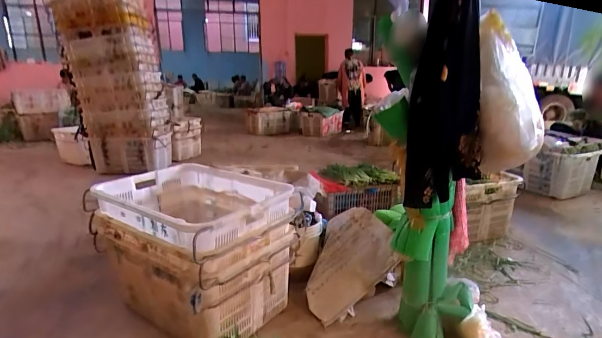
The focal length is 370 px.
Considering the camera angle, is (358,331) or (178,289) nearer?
(178,289)

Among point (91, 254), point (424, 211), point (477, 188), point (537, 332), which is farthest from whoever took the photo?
point (477, 188)

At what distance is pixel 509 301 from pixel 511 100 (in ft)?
3.495

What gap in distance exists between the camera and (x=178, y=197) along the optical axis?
1.696 meters

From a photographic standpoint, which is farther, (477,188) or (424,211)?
(477,188)

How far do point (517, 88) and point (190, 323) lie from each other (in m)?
1.241

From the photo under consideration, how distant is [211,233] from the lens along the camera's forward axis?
1099 mm

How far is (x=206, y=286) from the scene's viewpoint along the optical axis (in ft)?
3.638

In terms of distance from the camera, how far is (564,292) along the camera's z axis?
162.2 cm

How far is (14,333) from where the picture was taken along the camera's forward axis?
62.50 inches

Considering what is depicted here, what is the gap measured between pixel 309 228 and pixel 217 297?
2.161 ft

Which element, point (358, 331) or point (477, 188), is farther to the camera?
point (477, 188)

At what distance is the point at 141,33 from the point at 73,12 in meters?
0.393

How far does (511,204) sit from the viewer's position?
215.8cm

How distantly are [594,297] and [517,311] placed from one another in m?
0.371

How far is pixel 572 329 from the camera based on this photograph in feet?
4.525

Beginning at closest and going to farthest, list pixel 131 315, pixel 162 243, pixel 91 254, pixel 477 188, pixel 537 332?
1. pixel 162 243
2. pixel 537 332
3. pixel 131 315
4. pixel 91 254
5. pixel 477 188

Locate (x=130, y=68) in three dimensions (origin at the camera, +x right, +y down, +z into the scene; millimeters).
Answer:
(-1150, -675, 2552)

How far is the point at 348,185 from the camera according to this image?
2.324 metres

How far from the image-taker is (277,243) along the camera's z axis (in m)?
1.332

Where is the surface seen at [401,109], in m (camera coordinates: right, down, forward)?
(0.342, -0.202, 1.241)

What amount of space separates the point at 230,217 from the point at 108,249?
0.608 m

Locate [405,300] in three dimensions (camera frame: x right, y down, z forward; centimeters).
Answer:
(39.3, 49.7, 135.4)
